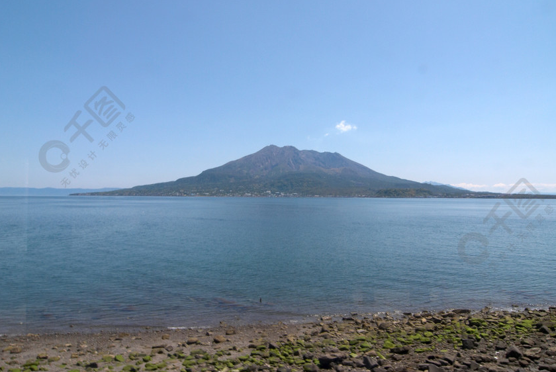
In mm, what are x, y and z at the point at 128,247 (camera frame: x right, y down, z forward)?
(-14855, 6151, 38870)

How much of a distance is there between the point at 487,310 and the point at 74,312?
19.0 meters

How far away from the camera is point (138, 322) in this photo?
16491 mm

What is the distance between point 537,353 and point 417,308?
8108 millimetres

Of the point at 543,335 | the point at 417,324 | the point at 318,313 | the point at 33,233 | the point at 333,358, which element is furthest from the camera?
the point at 33,233

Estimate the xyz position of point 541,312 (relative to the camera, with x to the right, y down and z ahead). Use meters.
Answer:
(11.37, 5.49, 16.09)

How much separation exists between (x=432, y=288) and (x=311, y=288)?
6992 mm

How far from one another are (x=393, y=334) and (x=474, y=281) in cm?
1331

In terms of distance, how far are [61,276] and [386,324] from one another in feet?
69.0

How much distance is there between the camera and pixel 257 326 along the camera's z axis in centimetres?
1581

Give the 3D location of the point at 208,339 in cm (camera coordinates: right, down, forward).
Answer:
(-243, 547, 1373)

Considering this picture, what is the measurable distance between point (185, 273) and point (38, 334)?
451 inches

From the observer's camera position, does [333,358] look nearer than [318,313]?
Yes

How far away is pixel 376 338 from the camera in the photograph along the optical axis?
42.6 ft

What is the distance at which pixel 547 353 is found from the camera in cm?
1015

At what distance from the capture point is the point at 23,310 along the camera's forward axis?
18.3m

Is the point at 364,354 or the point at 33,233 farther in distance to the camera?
the point at 33,233

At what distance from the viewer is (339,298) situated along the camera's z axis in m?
19.9

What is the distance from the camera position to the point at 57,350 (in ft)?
42.4

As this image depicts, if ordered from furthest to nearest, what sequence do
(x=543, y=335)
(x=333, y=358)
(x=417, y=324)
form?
(x=417, y=324) > (x=543, y=335) > (x=333, y=358)

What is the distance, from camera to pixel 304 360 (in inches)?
422

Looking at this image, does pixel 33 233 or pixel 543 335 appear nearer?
pixel 543 335

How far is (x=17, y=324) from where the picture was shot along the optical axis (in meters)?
16.4
